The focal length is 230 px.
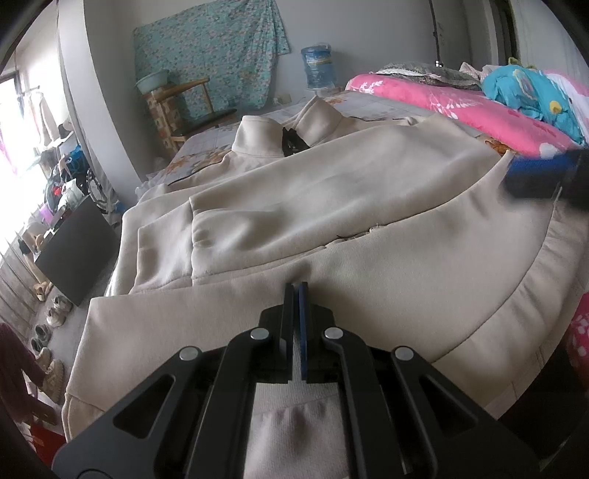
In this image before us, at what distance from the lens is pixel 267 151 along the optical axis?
0.30 metres

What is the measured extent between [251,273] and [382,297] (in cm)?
7.8

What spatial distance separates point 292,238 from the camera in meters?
0.15

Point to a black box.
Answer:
[73,255]

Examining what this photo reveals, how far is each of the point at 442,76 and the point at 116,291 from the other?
1004mm

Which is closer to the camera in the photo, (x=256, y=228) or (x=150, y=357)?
(x=150, y=357)

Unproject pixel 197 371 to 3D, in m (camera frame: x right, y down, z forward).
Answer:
(-0.032, 0.044, 0.058)

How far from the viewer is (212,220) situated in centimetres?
17.9

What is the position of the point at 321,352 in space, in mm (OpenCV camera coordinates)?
(9, 42, 73)

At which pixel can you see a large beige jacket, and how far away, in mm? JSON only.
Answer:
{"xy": [331, 192], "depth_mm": 197}

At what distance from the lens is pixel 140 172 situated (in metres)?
1.35

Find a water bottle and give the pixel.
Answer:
[316, 66]

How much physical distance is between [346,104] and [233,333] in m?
0.58

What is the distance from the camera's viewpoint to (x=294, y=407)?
0.08m

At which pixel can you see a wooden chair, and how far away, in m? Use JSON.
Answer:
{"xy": [202, 123], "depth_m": 1.203}

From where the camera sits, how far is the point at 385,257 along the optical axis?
0.13m

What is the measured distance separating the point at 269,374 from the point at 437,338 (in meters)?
0.09

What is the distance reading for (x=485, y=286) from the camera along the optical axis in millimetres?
100

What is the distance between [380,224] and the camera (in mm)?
148

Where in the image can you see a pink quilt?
[478, 107]

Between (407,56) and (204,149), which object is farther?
(407,56)

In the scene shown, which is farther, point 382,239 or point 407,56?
point 407,56
